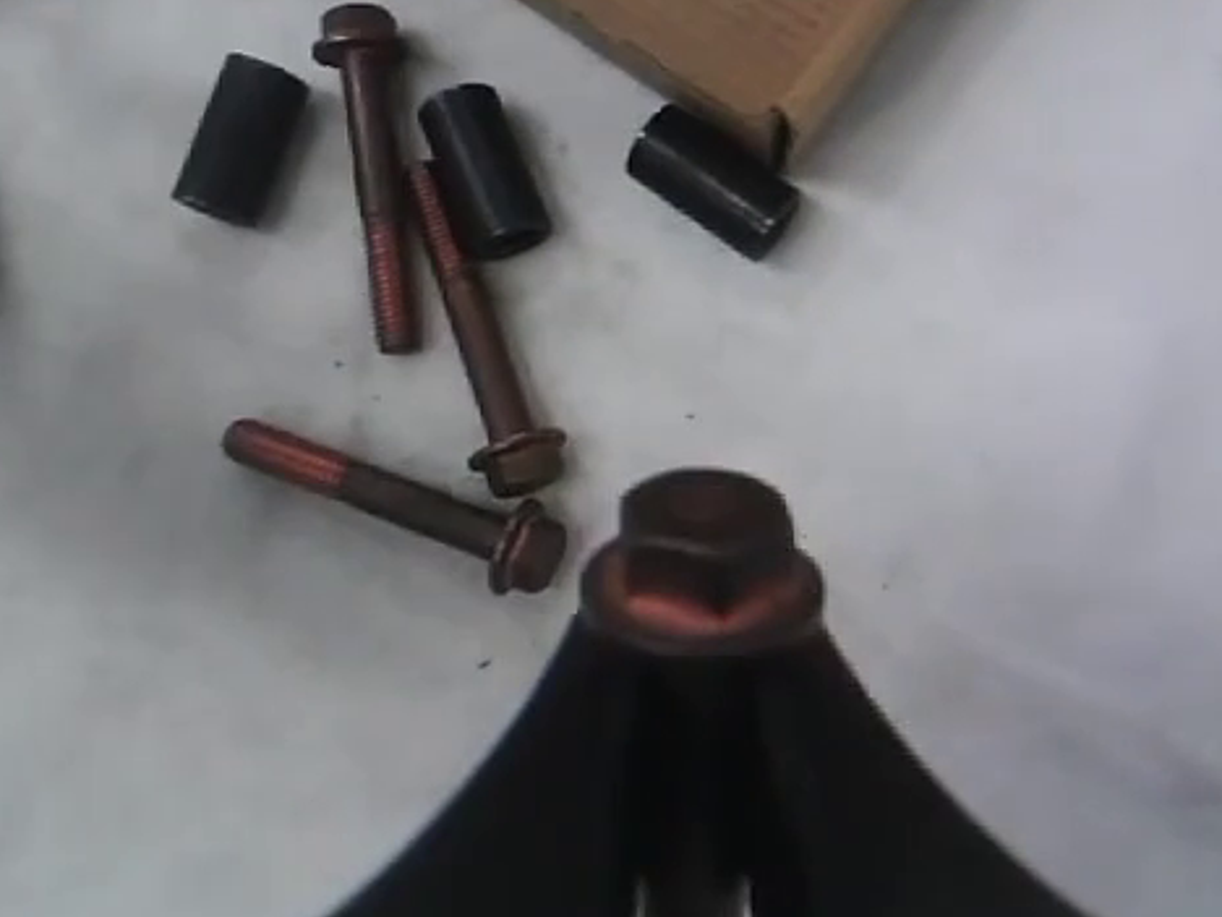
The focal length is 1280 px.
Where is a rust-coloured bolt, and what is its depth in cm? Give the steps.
Location: (520, 542)
Opposite edges: (250, 469), (558, 559)
Apparent span = √((558 - 250)² + (559 - 469)²) = 321 px
Real span ≈ 6.9 cm
Depth = focal length × real span / apparent span = 1280 × 6.9 / 321 = 27.5 cm
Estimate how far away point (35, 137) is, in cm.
28.7
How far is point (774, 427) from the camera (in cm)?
26.8
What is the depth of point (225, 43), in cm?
28.7
